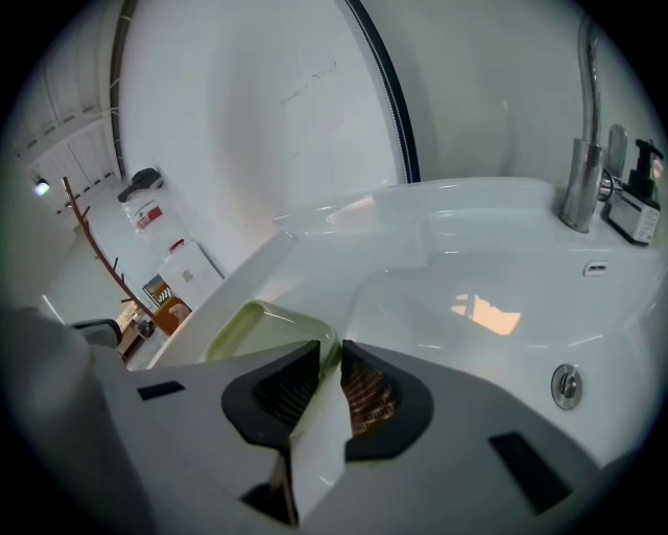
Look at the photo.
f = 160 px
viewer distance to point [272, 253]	26.6 cm
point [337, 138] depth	19.3 cm
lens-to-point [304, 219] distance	28.7 cm
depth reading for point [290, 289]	18.6 cm
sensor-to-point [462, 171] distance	24.5 cm
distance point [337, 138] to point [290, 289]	22.2 cm
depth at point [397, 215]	20.5 cm
